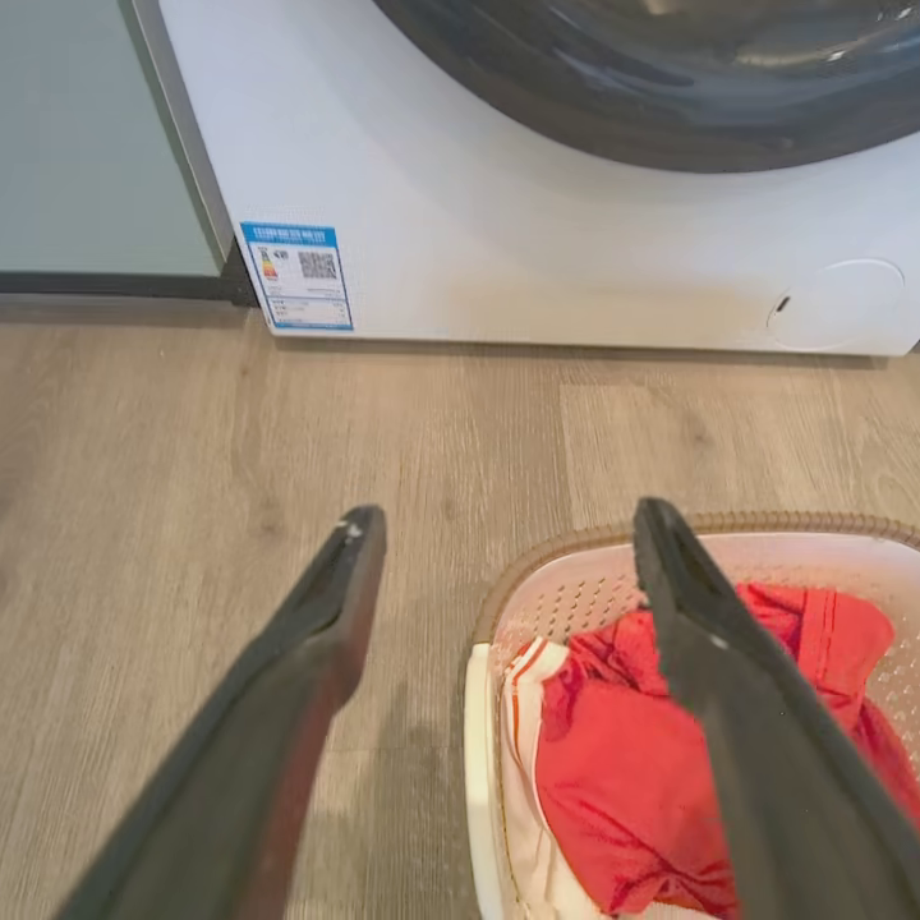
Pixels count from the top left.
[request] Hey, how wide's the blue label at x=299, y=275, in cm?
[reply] roughly 7.0 centimetres
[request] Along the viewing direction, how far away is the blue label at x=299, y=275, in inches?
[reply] roughly 19.3 inches
